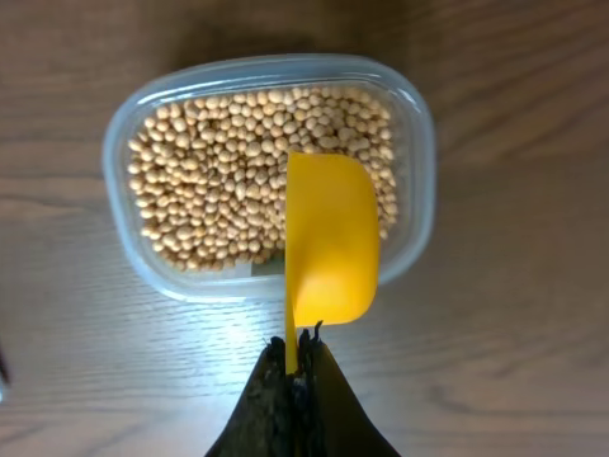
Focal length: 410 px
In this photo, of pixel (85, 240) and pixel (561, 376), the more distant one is pixel (561, 376).
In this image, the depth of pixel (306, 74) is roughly one hundred eighty-eight millimetres.
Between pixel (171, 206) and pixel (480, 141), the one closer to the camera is pixel (171, 206).
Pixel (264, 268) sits two hundred thirty-one millimetres from the camera.
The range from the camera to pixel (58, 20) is two hundred thirty-four millimetres.
